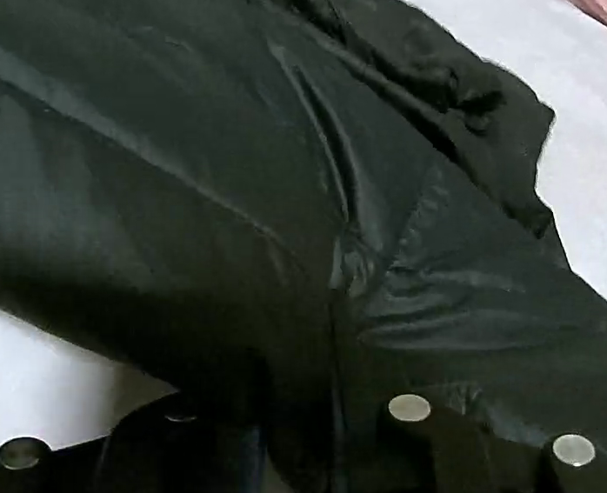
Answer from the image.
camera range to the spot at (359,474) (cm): 7.1
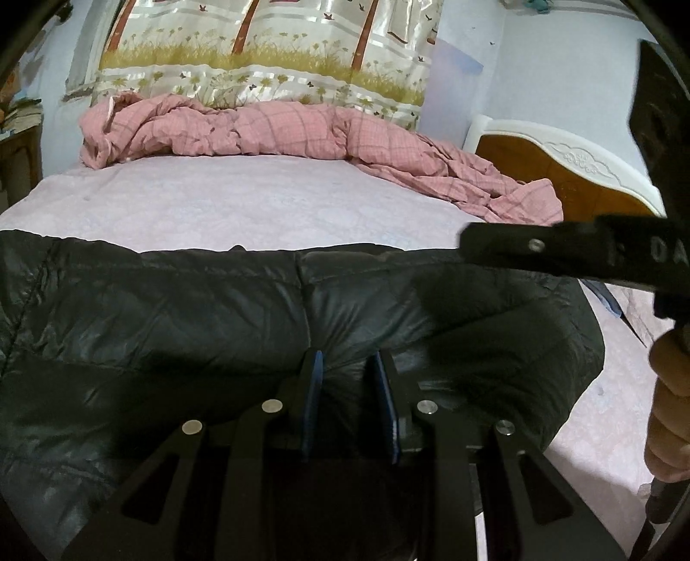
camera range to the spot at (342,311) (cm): 13.3
